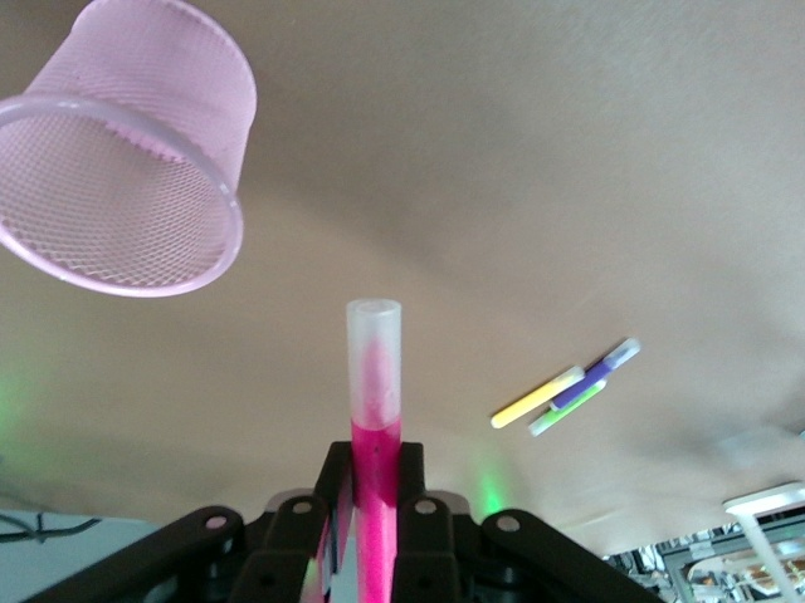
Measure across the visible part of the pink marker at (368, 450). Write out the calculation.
True size ≈ 1.4 cm
Edges: (352, 450), (399, 450)
Apparent size = 399 - 352 = 47 px
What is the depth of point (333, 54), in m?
0.232
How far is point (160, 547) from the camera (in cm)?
10.0
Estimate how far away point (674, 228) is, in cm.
35.4
